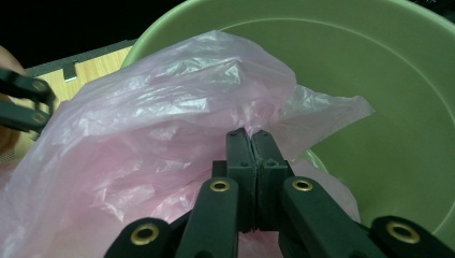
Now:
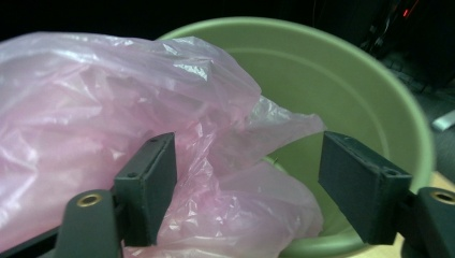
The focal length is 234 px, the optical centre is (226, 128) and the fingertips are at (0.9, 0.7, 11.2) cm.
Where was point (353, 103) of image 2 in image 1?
[411, 79]
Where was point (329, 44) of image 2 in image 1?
[380, 3]
